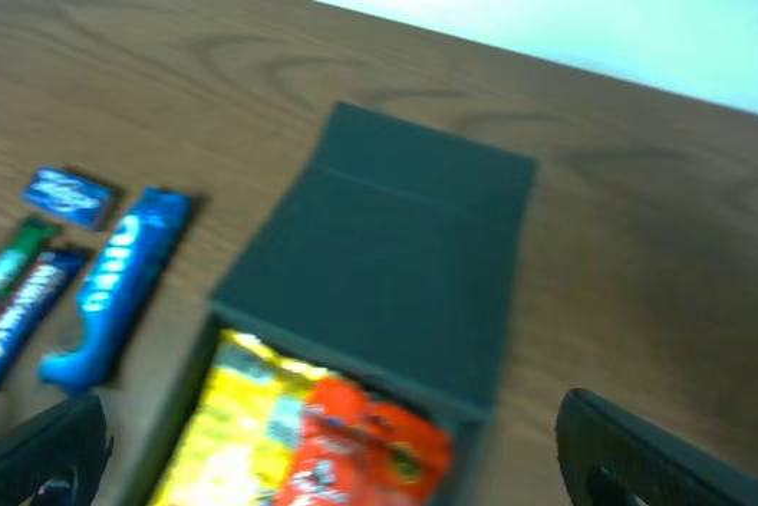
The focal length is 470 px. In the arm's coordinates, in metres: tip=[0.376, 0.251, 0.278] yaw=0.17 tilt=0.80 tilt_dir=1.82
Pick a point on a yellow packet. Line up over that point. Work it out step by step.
Yellow packet: pixel (228, 467)
Where the gripper would land: (352, 435)
Offset right in the picture ≈ -0.085 m
Offset up in the picture ≈ -0.021 m
Picture right, in the arm's axes = (cos(yaw), sin(yaw)) = (cos(0.17), sin(0.17)) = (0.986, 0.169)
Picture up, in the arm's axes = (-sin(yaw), cos(yaw)) = (-0.169, 0.986)
Move = offset right * picture right + offset up * picture up = -0.085 * (0.986, 0.169) + (-0.021) * (-0.169, 0.986) = (-0.080, -0.035) m
Goal = tip + move = (0.376, 0.251) + (-0.080, -0.035) = (0.296, 0.216) m
Length of the move = sqrt((-0.080)^2 + (-0.035)^2) = 0.087 m
Lined up before moving (within 0.02 m)? 0.087 >= 0.02, so no
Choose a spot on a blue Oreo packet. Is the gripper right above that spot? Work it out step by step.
Blue Oreo packet: pixel (62, 193)
Where the gripper would land: (352, 435)
Offset right in the picture ≈ -0.260 m
Offset up in the picture ≈ 0.204 m
Picture right, in the arm's axes = (cos(yaw), sin(yaw)) = (cos(0.17), sin(0.17)) = (0.986, 0.169)
Picture up, in the arm's axes = (-sin(yaw), cos(yaw)) = (-0.169, 0.986)
Move = offset right * picture right + offset up * picture up = -0.260 * (0.986, 0.169) + 0.204 * (-0.169, 0.986) = (-0.291, 0.157) m
Goal = tip + move = (0.376, 0.251) + (-0.291, 0.157) = (0.085, 0.408) m
Length of the move = sqrt((-0.291)^2 + 0.157^2) = 0.331 m
Lined up (within 0.02 m)? 0.331 >= 0.02, so no
